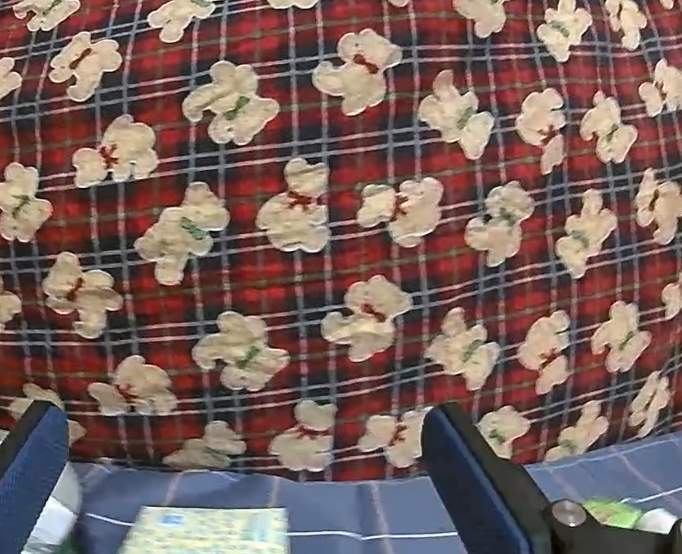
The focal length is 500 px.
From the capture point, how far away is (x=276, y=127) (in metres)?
0.393

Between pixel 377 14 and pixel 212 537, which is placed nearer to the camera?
pixel 212 537

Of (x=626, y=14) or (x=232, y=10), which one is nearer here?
(x=232, y=10)

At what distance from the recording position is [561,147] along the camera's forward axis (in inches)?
17.45

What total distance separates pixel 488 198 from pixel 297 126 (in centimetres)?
17.9

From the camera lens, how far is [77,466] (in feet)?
1.327

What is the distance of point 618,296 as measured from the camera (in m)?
0.466

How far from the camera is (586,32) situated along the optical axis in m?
0.442

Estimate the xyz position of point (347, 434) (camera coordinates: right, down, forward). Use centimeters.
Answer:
(1.0, 14.5, 44.7)

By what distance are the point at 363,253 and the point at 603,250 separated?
0.845 ft

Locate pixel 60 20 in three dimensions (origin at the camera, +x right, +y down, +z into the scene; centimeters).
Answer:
(-25.9, -25.2, 37.8)

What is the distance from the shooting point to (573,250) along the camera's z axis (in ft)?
1.507

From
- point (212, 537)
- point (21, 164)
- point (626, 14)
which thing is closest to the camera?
point (212, 537)

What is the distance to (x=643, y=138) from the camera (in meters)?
0.456

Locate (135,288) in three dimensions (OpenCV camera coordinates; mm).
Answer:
(-171, 10, 392)

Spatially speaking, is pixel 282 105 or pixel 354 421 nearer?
pixel 282 105

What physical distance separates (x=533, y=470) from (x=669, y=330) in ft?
0.722

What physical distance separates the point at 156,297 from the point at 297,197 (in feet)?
0.476

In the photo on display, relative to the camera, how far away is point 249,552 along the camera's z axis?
9.18 inches

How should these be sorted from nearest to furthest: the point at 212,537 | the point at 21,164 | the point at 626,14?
the point at 212,537
the point at 21,164
the point at 626,14

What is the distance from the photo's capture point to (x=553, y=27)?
1.436 feet

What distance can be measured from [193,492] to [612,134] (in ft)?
1.761

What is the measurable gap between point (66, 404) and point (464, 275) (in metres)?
0.382
